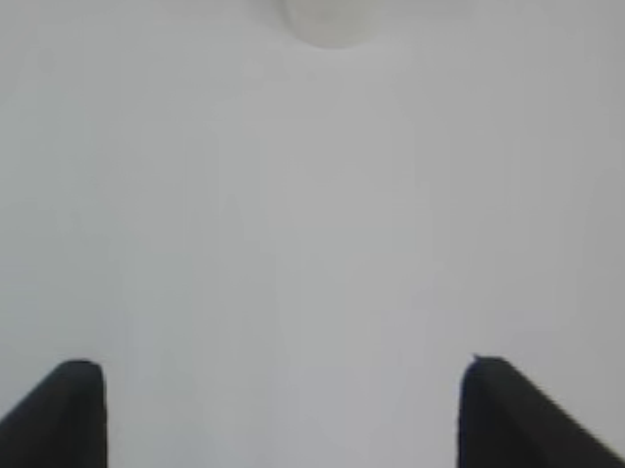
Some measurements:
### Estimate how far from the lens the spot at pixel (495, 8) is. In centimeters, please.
53.2

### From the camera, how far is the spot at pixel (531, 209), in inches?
17.5

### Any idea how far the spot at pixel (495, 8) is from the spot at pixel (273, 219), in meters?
0.212

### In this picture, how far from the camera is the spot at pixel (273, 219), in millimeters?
426

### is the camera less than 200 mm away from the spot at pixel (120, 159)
no

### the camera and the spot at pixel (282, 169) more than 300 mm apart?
yes

